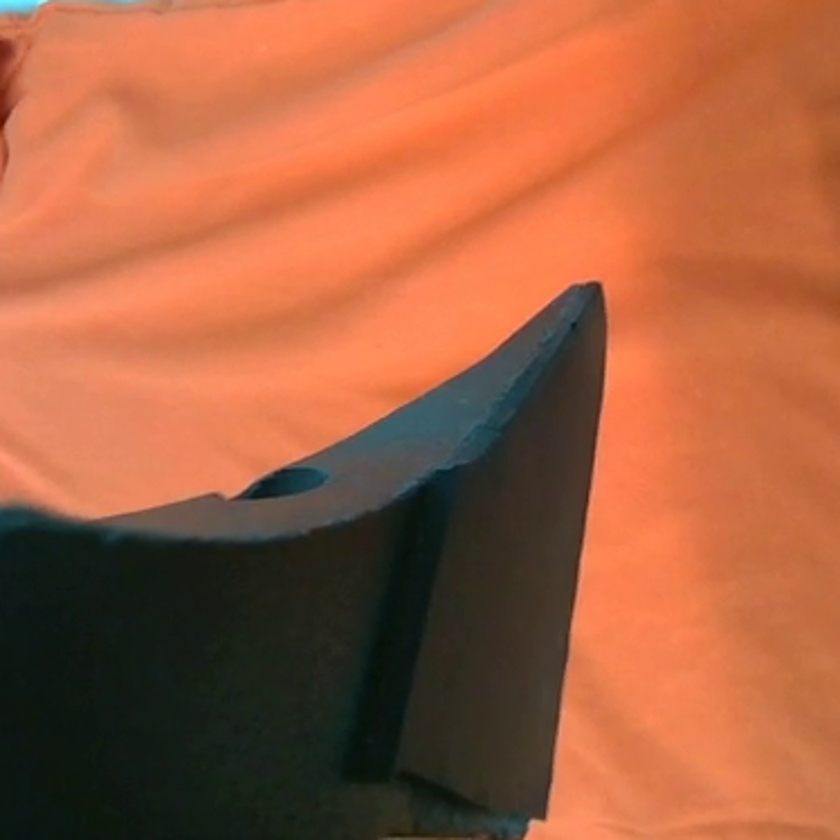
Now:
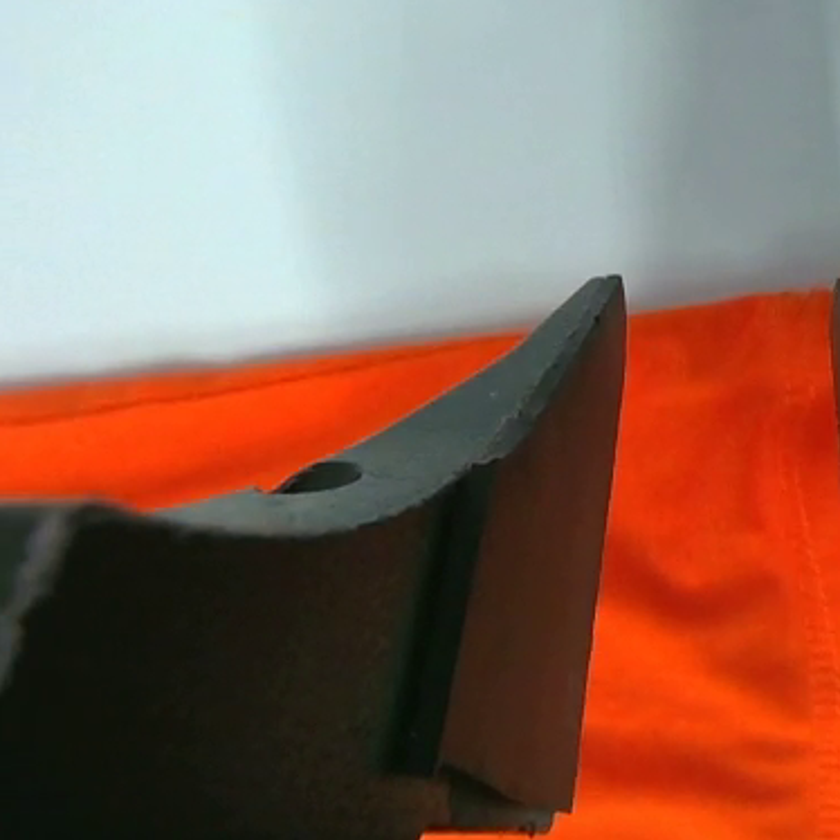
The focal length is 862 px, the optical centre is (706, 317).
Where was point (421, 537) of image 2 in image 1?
on the gripper
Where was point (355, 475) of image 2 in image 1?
on the gripper
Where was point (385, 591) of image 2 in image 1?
on the gripper
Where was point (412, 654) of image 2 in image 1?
on the gripper
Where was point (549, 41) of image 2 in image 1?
out of view
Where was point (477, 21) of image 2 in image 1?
out of view
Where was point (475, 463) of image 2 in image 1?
on the gripper
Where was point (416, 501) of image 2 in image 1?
on the gripper
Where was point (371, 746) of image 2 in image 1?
on the gripper
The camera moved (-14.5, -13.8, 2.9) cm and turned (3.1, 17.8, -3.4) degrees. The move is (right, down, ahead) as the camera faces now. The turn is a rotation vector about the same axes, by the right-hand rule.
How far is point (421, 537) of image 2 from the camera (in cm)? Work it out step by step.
In image 1: it moves with the camera, so can't triangulate
Depth by eye ≈ 6.6 cm
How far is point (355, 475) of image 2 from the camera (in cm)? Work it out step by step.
In image 1: it moves with the camera, so can't triangulate
Depth by eye ≈ 7.5 cm
